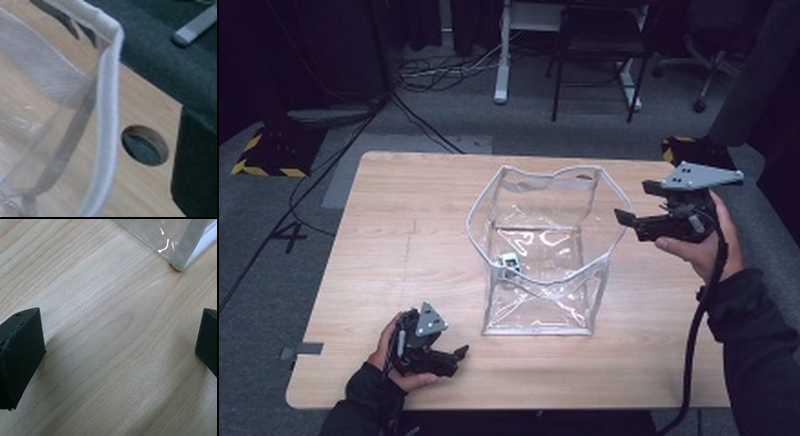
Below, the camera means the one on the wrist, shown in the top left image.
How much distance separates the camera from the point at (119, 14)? 1.67 m
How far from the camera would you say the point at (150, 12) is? 1.76 m
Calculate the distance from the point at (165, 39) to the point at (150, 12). 0.16 m
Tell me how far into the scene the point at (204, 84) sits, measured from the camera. 1.57 m
